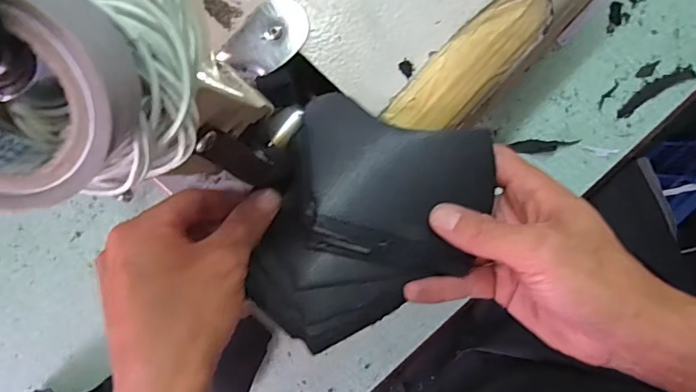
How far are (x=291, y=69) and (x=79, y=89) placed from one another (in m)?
0.207

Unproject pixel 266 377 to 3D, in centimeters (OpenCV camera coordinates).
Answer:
(-7.6, 16.9, 45.4)

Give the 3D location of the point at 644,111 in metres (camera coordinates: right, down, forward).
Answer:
(0.256, -0.073, 0.420)

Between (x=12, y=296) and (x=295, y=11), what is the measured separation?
39.4 cm

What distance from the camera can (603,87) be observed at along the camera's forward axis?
0.423 metres

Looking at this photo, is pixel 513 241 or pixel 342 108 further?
pixel 342 108

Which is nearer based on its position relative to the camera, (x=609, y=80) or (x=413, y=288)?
(x=413, y=288)

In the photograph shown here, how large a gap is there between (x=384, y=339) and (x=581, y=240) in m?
0.259

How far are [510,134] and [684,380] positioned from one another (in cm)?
24.0

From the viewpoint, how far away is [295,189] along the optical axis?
28.7cm

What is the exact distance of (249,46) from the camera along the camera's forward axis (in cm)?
29.5

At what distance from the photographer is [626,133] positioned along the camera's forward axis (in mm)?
423

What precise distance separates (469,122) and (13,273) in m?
0.448

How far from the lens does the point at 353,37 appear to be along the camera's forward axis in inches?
11.44

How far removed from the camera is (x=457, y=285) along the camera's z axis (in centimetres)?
28.3

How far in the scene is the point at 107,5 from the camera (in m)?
0.110

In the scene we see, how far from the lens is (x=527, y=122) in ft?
1.407

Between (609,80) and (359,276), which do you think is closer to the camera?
(359,276)

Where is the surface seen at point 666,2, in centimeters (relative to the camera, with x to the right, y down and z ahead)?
(26.9, -16.4, 41.1)

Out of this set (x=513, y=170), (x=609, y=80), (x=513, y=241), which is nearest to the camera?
(x=513, y=241)

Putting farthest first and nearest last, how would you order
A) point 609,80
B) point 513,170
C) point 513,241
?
point 609,80 → point 513,170 → point 513,241

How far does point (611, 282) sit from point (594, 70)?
10.35 inches

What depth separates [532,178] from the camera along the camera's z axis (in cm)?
26.5
